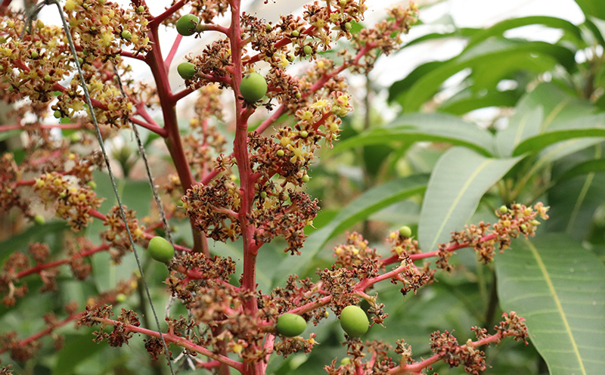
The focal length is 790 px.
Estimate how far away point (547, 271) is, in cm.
63.9
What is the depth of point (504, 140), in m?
0.743
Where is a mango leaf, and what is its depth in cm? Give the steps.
Location: (481, 60)
Endpoints: (398, 97), (570, 51)
Apparent span = √((570 − 398)² + (97 − 51)²) = 178 px
Actual span ≈ 19.3 cm
Distance from the camera = focal length × actual span ÷ apparent span = 790 × 19.3 ÷ 178 = 85.7 cm
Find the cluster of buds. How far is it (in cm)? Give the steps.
Location: (67, 199)
Endpoints: (38, 178), (91, 218)
Apparent span = √((91 − 38)² + (218 − 178)²) = 66 px
Actual span ≈ 4.2 cm
Distance from the camera = focal length × actual span ÷ apparent span = 790 × 4.2 ÷ 66 = 50.3 cm
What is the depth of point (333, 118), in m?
0.442
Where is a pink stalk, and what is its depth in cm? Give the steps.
Location: (60, 261)
Endpoints: (17, 276), (109, 246)
Apparent span = √((109 − 17)² + (276 − 246)²) = 97 px
Actual span ≈ 7.9 cm
Distance from the camera = focal length × actual span ÷ apparent span = 790 × 7.9 ÷ 97 = 64.3 cm
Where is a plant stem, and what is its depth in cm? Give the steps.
Location: (172, 128)
Endpoints: (150, 29), (204, 253)
Apparent span = √((204 − 150)² + (253 − 29)²) = 230 px
Actual span ≈ 13.9 cm
Distance from the camera = focal length × actual span ÷ apparent span = 790 × 13.9 ÷ 230 = 47.7 cm
